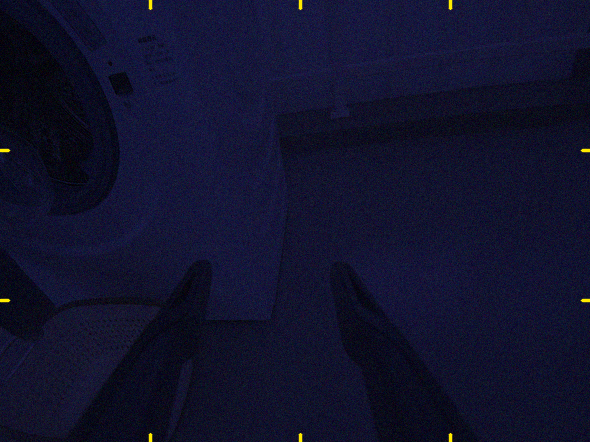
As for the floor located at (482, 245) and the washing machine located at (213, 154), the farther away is the floor.
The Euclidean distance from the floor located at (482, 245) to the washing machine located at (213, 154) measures 58 cm.
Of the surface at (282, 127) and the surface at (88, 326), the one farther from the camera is the surface at (282, 127).
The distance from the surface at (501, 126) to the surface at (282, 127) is 74 cm.
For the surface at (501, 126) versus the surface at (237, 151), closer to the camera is the surface at (237, 151).
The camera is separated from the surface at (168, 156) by 35 cm.
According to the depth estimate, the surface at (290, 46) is 104 cm from the camera.
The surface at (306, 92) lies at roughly 116 cm from the camera.
